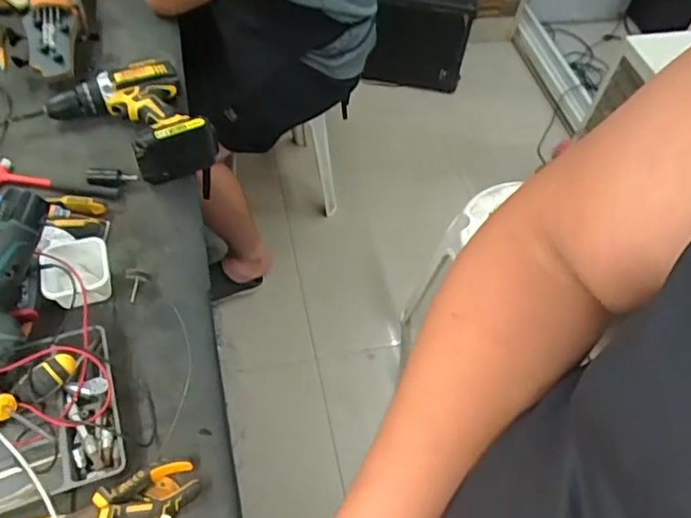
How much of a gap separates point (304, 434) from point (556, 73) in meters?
1.858

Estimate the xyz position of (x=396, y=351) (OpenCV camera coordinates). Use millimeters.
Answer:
(136, 248, 1513)

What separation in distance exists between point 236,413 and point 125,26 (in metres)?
0.866

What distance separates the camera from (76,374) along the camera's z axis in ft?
1.970

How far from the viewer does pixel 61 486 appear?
0.547 meters

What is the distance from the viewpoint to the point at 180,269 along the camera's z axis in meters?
0.724

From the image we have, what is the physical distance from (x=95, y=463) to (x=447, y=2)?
6.400ft

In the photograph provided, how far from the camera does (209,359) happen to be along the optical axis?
660 millimetres

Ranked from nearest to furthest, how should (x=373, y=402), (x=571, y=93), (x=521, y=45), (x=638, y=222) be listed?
(x=638, y=222) < (x=373, y=402) < (x=571, y=93) < (x=521, y=45)

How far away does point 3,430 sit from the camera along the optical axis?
22.35 inches

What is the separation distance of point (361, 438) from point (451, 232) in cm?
55.2

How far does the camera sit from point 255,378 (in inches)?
56.63

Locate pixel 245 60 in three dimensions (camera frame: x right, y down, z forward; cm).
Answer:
(-20.7, -41.1, 118.3)

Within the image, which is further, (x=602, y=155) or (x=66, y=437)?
(x=66, y=437)

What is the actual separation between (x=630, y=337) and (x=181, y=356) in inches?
20.53

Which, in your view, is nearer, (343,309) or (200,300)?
(200,300)

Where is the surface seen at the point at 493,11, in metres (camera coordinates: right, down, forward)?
(0.582, -0.973, 2.255)

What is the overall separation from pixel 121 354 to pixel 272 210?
106.1cm

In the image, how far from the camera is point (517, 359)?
342mm

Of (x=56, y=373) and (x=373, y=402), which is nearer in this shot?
(x=56, y=373)

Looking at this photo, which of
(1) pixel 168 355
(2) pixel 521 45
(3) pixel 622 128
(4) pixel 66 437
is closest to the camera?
(3) pixel 622 128

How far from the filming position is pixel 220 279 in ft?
4.992

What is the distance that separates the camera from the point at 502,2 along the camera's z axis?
7.465ft
